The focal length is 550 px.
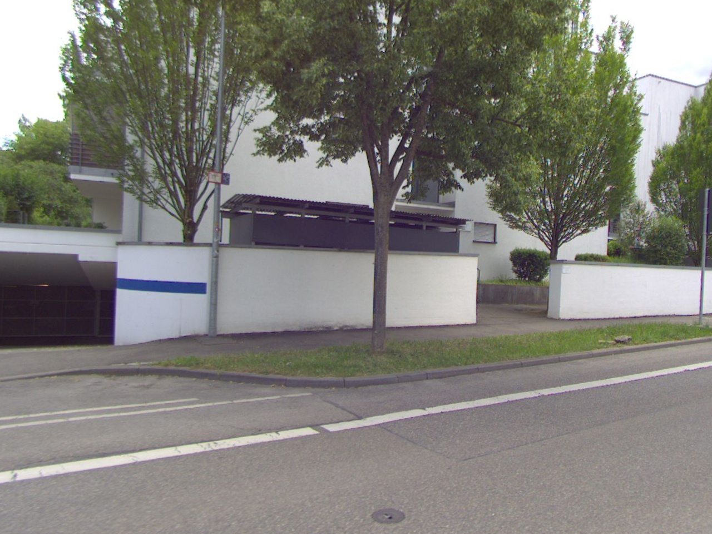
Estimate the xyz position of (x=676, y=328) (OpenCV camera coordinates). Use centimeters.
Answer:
(787, 145, 1307)

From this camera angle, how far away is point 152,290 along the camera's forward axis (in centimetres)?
1034

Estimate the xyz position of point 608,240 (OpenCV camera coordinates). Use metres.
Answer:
(13.42, -1.35, 28.53)

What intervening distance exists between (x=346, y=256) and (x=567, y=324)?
18.4ft

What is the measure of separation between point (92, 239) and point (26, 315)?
1276 cm

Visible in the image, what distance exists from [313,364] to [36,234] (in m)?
9.77

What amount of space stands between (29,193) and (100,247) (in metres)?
9.18

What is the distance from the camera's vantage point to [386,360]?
27.0ft

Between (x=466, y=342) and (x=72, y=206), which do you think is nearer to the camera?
(x=466, y=342)

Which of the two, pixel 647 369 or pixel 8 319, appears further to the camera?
pixel 8 319

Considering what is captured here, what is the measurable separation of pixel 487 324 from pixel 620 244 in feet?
60.5

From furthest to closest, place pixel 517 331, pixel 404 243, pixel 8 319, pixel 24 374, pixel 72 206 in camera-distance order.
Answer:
pixel 72 206, pixel 8 319, pixel 404 243, pixel 517 331, pixel 24 374

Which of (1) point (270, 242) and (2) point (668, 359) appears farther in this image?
(1) point (270, 242)

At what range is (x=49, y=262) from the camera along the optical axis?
16048 millimetres

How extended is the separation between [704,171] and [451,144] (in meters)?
21.3

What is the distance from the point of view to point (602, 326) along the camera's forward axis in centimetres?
1294

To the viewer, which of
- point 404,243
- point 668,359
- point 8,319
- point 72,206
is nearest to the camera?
point 668,359

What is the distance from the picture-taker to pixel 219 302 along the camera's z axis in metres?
10.4

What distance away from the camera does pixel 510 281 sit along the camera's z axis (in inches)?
762

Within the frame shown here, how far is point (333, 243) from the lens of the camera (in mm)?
11775

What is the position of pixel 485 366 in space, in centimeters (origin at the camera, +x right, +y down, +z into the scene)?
(200, 147, 833)

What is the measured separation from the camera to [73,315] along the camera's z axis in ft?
82.1

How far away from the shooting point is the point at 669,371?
8199mm
